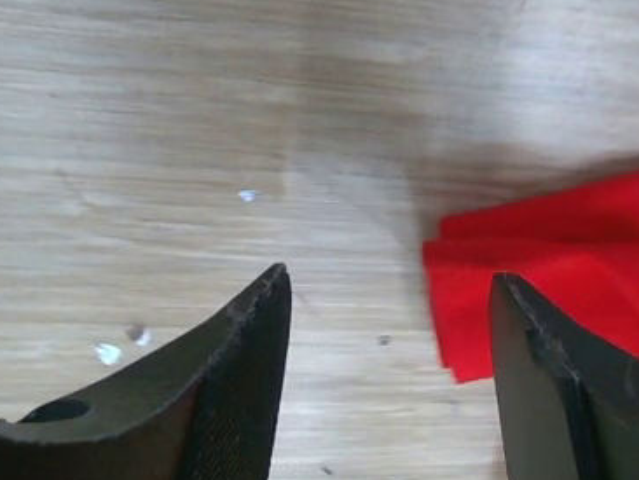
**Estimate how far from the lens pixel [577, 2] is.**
Around 14.5 cm.

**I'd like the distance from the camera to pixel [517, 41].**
Around 15.0 cm.

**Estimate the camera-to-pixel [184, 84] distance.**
Around 15.4 cm.

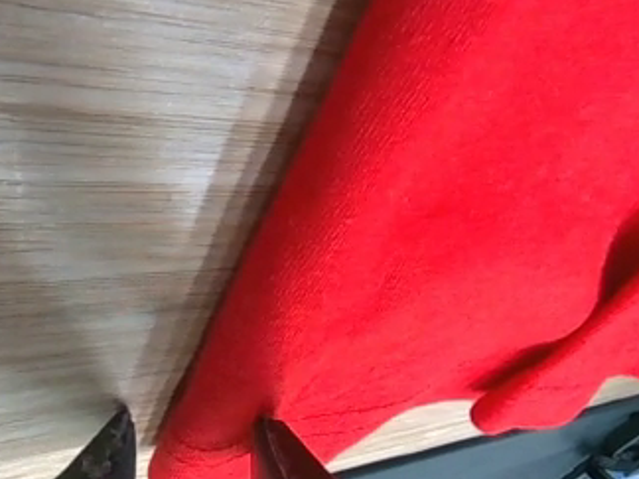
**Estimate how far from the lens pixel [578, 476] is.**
Around 41.2 cm.

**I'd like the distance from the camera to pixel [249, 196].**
Around 10.9 cm.

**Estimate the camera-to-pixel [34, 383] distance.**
Around 11.7 cm.

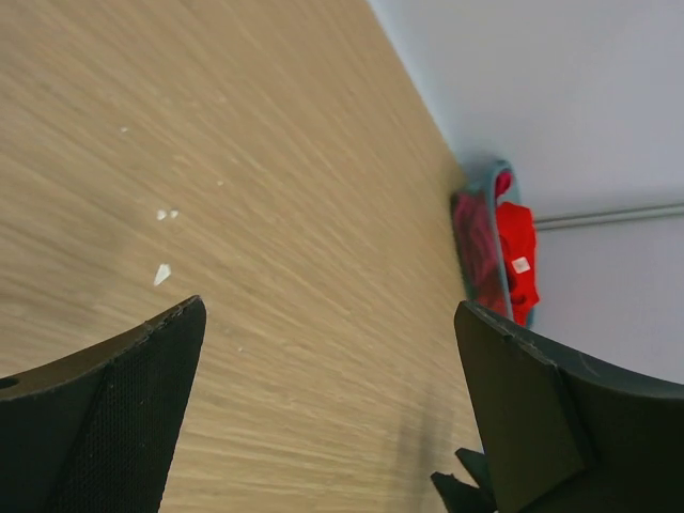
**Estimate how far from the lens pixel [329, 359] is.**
Around 43.7 cm.

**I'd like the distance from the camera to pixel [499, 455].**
Around 11.4 cm.

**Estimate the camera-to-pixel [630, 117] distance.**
Around 71.3 cm.

